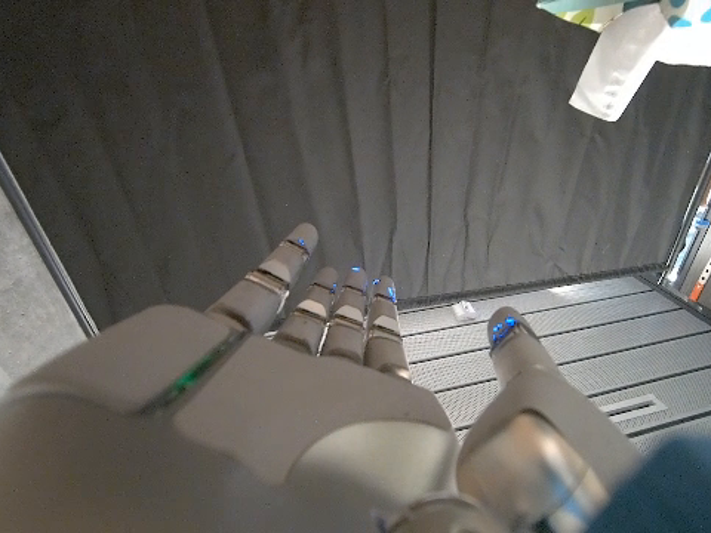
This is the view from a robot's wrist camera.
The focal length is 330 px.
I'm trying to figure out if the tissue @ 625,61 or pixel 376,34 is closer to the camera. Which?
the tissue @ 625,61
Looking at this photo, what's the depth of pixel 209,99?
around 63.0 cm
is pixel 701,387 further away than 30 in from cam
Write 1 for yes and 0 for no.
1
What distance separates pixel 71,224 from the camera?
around 70.0 cm
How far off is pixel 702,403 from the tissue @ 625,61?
around 198.5 cm
